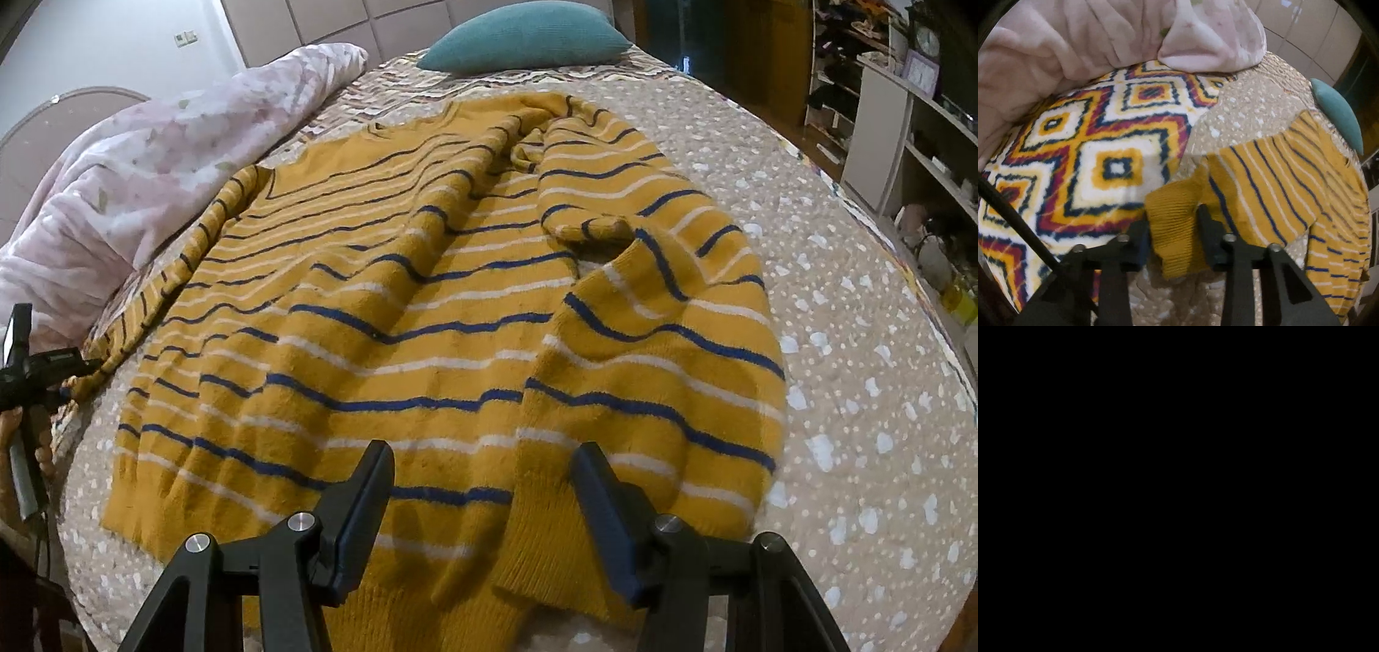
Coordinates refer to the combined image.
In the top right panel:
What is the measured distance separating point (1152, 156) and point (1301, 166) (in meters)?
0.208

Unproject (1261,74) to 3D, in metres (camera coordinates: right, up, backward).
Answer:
(0.305, 0.333, -0.415)

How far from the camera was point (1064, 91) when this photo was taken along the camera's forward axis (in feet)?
0.602

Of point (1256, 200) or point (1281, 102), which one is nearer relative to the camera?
point (1256, 200)

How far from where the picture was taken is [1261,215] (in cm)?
13.2

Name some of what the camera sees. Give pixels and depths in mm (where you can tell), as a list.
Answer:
- diamond-patterned blanket (1091,141): 150 mm
- pink quilt (1091,37)

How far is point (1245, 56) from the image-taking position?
0.318 meters

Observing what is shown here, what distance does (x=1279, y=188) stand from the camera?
15.2cm

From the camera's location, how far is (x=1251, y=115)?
225 millimetres

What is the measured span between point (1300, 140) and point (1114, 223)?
285 mm

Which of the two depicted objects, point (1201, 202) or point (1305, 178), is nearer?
point (1201, 202)

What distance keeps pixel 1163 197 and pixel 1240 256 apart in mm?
71

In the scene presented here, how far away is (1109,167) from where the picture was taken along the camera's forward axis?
0.140 metres

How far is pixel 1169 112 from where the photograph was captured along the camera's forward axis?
0.190 metres

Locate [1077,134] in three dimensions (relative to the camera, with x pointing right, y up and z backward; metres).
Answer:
(-0.116, 0.040, -0.151)

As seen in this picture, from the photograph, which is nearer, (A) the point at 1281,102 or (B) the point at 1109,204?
(B) the point at 1109,204

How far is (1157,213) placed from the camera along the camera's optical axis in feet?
0.350

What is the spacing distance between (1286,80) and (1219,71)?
560 mm
